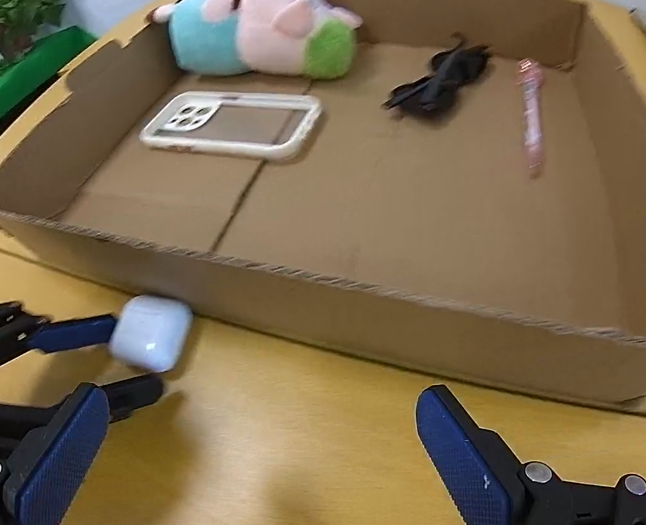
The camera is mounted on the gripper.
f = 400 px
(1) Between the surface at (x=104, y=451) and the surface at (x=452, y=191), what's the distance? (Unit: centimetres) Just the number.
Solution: 26.1
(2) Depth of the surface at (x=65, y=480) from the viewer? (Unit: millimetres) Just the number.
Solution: 69
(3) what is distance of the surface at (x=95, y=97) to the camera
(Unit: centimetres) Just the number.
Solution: 30.2
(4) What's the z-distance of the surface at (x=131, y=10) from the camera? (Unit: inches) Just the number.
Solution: 33.2
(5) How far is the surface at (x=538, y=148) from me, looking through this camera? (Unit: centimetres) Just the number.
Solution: 25.2
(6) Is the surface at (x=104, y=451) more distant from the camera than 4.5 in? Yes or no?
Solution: yes
